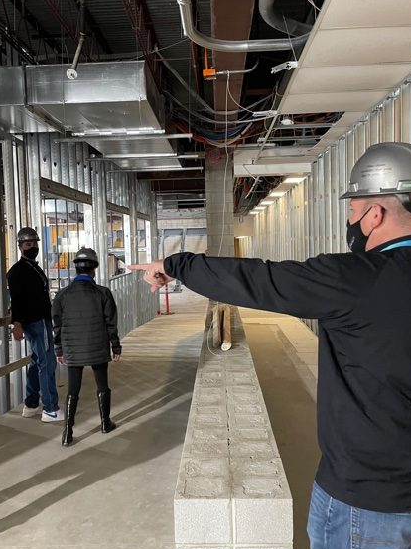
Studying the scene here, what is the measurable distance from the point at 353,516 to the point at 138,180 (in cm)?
951

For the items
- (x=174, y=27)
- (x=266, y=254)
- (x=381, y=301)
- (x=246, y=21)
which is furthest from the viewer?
(x=266, y=254)

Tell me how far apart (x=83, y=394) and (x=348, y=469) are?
14.3ft

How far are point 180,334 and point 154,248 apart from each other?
3166 mm

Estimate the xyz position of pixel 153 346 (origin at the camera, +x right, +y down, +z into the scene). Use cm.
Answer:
(-85, 118, 772)

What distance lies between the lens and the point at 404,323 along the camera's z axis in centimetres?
112

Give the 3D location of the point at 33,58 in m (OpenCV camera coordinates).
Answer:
(-1.93, -2.43, 5.27)

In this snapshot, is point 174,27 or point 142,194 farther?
point 142,194

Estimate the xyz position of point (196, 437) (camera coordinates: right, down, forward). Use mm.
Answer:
(-49, 836, 2443)

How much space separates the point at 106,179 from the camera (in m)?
7.56

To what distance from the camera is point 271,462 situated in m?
2.14

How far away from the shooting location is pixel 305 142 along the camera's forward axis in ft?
21.5

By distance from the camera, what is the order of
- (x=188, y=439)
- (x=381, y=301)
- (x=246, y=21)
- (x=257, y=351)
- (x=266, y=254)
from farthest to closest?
(x=266, y=254)
(x=257, y=351)
(x=246, y=21)
(x=188, y=439)
(x=381, y=301)

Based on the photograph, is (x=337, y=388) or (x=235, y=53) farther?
(x=235, y=53)

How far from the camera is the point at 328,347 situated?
1.24 meters

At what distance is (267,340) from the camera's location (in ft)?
24.7

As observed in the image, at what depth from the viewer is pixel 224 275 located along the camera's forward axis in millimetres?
1210

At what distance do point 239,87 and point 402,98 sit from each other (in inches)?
58.4

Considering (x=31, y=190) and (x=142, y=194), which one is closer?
(x=31, y=190)

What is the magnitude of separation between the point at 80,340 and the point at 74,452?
865 millimetres

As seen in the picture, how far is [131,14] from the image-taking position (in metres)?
4.02

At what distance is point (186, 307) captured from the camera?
46.0 ft

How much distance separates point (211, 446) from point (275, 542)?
0.58 metres
